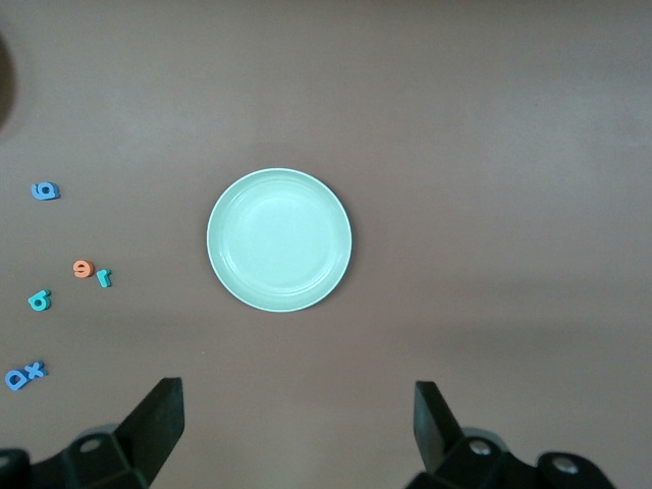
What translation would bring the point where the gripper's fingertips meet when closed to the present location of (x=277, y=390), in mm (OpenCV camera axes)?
(-67, 160, 434)

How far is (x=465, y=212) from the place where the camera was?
54.7cm

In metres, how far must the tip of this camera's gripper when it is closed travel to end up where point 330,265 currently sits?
0.391

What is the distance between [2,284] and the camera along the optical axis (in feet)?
1.936

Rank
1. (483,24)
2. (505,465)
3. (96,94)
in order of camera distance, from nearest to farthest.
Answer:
1. (505,465)
2. (483,24)
3. (96,94)

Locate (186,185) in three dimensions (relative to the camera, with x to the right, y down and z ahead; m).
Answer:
(-0.201, -0.085, 0.557)

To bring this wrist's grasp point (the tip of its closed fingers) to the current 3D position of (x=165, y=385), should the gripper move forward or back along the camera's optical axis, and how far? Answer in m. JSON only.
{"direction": "back", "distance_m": 0.021}

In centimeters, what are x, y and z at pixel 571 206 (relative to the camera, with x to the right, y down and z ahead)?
(33.5, -5.5, 54.0)

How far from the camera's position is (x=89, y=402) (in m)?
0.614

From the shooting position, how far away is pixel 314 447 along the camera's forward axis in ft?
1.998

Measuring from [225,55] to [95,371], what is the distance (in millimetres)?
509

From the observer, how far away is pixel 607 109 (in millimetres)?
520

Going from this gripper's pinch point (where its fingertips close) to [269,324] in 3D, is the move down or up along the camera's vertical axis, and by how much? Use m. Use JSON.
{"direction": "down", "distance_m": 0.056}

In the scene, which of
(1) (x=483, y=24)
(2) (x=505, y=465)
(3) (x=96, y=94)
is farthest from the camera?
(3) (x=96, y=94)

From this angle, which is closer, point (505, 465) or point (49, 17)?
point (505, 465)

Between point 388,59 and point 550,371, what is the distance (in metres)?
0.501

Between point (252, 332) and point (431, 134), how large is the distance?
0.380 meters

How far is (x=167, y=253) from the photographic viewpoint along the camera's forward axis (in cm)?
57.3

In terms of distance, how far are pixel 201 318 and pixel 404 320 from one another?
0.301 metres

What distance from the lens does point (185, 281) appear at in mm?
578

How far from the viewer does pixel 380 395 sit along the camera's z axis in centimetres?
59.2

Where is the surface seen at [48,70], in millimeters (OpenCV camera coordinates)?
(-388, -243, 541)

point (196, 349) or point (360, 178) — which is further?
point (196, 349)

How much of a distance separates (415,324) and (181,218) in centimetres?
37.0

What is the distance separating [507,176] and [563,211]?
3.66 inches

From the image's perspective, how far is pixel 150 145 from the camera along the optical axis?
0.551 metres
